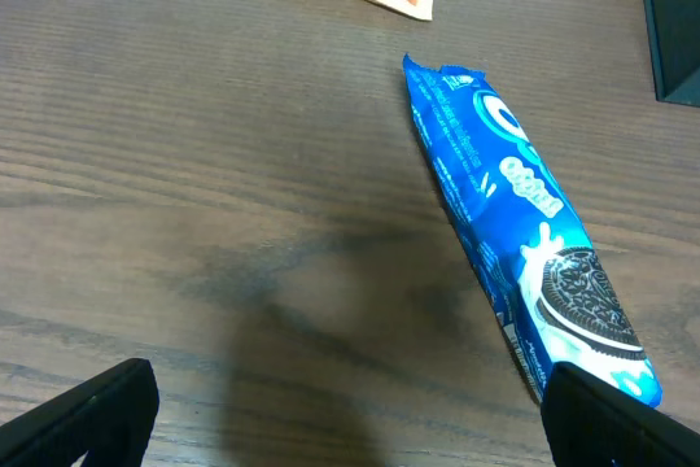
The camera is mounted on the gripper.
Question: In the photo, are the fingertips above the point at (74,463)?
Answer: Yes.

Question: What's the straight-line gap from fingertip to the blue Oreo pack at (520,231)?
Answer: Roughly 109mm.

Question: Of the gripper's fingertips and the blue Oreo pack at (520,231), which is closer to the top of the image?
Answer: The blue Oreo pack at (520,231).

